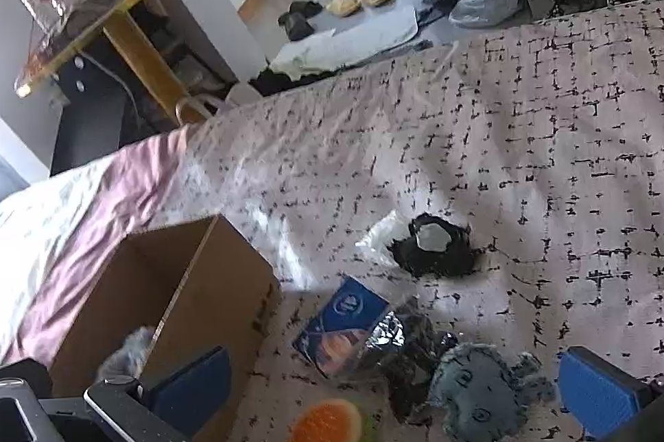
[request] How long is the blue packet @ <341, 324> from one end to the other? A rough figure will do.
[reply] 7 centimetres
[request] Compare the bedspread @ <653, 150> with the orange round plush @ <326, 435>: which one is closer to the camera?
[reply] the orange round plush
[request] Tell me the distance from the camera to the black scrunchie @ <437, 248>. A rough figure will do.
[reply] 39 centimetres
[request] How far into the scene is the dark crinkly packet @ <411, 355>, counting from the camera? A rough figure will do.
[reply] 31 centimetres
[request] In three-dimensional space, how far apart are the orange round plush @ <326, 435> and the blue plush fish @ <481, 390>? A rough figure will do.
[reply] 10 centimetres
